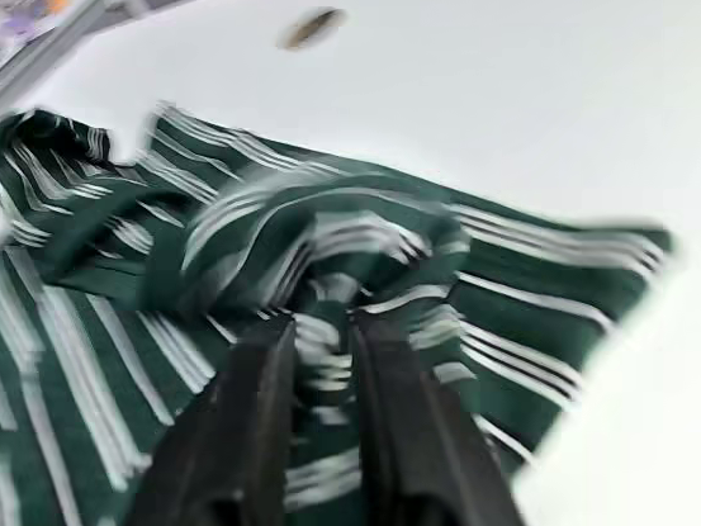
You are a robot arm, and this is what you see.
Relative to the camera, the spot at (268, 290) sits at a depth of 12 cm.
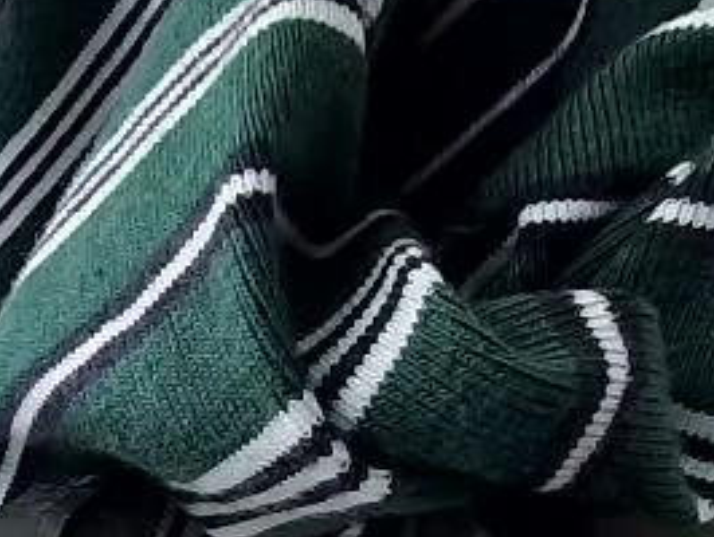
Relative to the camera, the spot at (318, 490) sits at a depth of 7 cm.
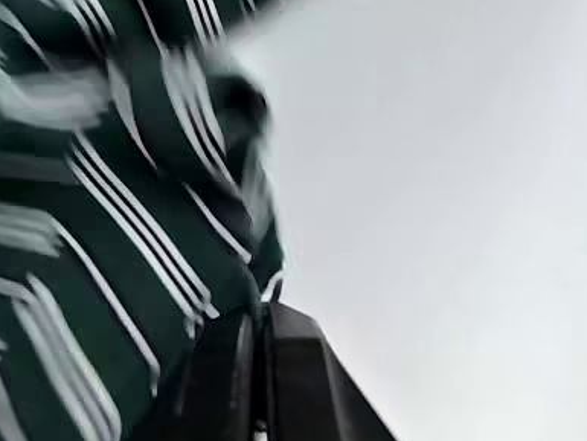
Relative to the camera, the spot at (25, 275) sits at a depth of 14 cm.
